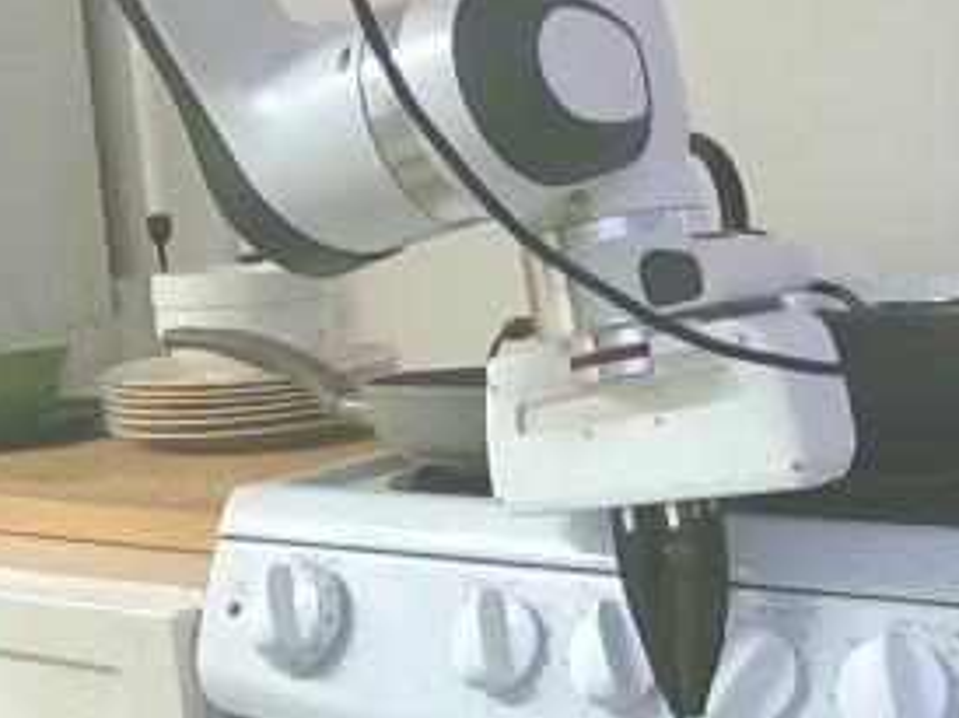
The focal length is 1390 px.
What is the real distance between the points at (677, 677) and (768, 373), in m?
0.16
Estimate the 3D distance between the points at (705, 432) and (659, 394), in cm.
3.1
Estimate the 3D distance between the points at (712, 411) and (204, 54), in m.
0.25
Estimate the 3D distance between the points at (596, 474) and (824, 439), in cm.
12.2
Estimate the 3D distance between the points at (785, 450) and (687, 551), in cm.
8.2
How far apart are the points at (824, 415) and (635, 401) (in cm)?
9.3
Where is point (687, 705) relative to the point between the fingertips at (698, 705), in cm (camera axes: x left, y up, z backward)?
0.5, 0.2, 1.0
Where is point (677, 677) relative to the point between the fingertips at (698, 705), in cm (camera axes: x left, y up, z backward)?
1.0, 1.4, 0.5
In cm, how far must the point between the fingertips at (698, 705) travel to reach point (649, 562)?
6.9
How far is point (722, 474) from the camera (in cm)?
57.8
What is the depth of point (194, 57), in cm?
54.4
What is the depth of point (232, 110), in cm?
55.1
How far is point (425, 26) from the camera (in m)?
0.51
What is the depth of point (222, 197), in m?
0.56
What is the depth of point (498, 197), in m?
0.53
